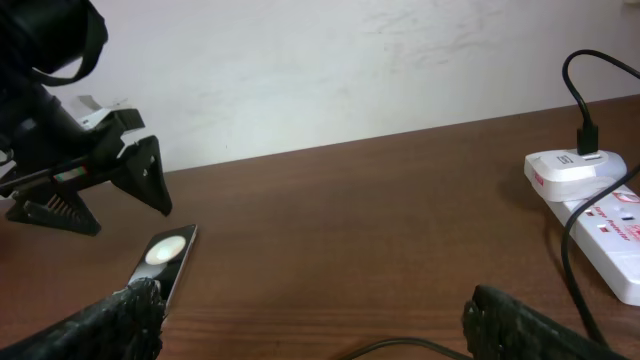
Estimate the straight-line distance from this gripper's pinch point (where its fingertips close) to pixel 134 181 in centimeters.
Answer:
24.5

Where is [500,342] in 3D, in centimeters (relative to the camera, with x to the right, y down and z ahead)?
(4.5, 4.0, 7.9)

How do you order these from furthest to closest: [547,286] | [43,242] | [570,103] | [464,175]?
[43,242] → [570,103] → [464,175] → [547,286]

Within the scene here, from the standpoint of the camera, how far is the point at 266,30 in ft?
1.819

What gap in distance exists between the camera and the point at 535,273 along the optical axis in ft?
0.924

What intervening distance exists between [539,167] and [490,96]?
0.270 metres

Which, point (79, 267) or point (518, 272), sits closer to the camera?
point (518, 272)

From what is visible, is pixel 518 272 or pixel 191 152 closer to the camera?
pixel 518 272

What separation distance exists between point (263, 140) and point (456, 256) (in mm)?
445

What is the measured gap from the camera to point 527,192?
37.5cm

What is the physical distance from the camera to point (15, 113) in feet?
0.801

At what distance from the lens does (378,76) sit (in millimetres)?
565

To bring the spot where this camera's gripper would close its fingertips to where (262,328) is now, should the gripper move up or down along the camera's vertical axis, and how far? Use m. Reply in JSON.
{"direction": "down", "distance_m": 0.104}

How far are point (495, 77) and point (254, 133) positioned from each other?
445 mm

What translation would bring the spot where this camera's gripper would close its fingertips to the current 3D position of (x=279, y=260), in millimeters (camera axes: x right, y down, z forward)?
(-44, 60, 284)

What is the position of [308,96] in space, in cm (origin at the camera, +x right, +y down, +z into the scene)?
(-1.6, -15.3, 59.9)

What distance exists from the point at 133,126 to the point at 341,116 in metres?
0.362

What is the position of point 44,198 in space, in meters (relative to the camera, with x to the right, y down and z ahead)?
(-0.259, 0.018, 0.305)

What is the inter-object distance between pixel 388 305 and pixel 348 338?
4.7cm

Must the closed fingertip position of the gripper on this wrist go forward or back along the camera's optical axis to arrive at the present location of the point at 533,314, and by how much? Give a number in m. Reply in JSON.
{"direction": "back", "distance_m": 0.023}

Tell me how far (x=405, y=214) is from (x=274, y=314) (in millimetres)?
191

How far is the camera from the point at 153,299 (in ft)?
0.302

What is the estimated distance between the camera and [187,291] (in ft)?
1.214

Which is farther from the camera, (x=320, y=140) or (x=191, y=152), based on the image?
(x=191, y=152)

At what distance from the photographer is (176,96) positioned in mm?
637

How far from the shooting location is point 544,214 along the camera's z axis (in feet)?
1.111

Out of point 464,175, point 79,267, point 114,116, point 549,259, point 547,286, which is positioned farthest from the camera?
point 79,267
